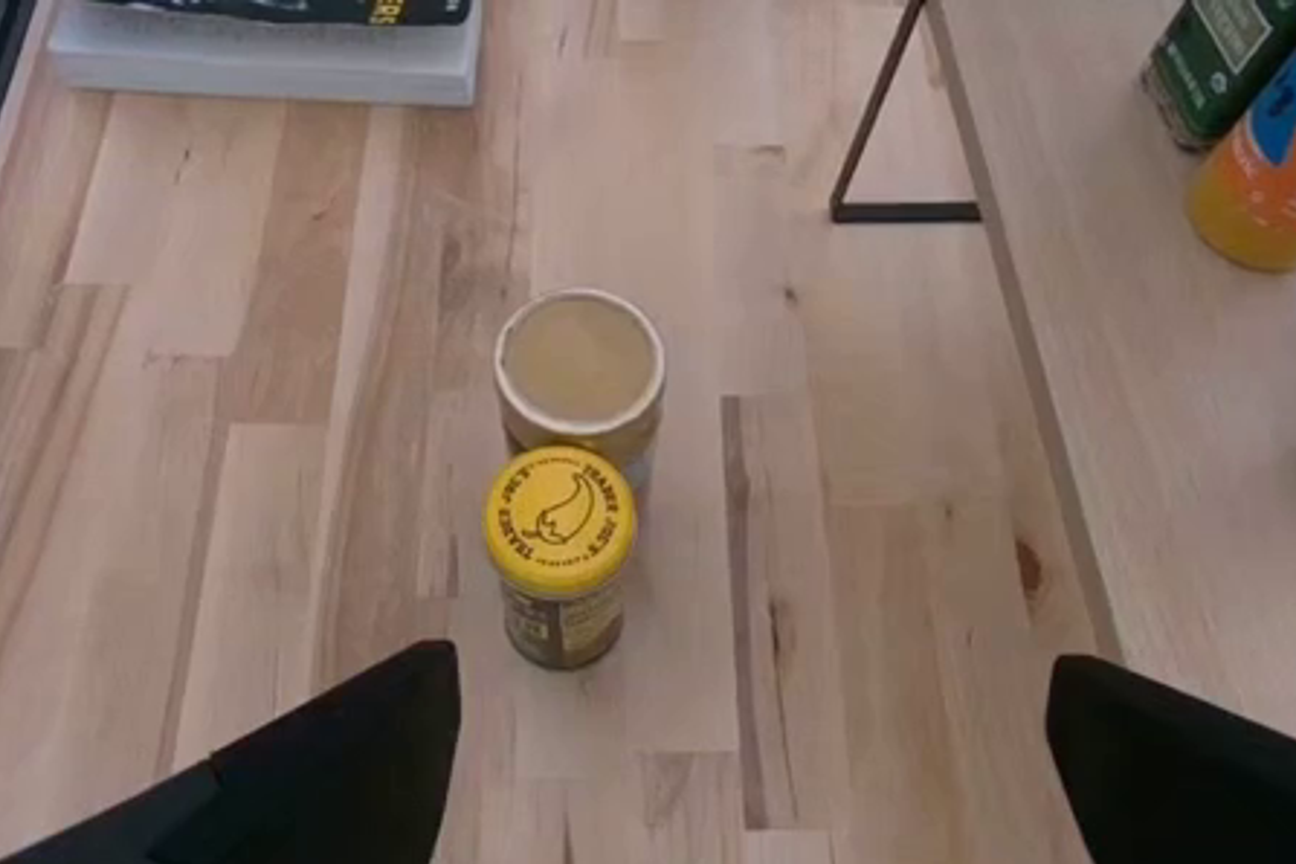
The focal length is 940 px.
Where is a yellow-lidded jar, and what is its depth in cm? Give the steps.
Pixel: (561, 503)
Opposite edges: (491, 558), (627, 558)
Apparent size = 627 - 491 = 136 px
True size ~ 4.2 cm
Distance from the camera = focal length * true size / apparent size = 940 * 4.2 / 136 = 29.0 cm
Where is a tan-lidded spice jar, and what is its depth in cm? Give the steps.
Pixel: (581, 358)
Opposite edges: (495, 363), (662, 399)
Apparent size = sqrt((662 - 495)**2 + (399 - 363)**2) = 171 px
True size ~ 5.8 cm
Distance from the camera = focal length * true size / apparent size = 940 * 5.8 / 171 = 31.9 cm
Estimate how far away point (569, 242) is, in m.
0.47
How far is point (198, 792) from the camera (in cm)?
6.8
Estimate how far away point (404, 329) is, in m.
0.45
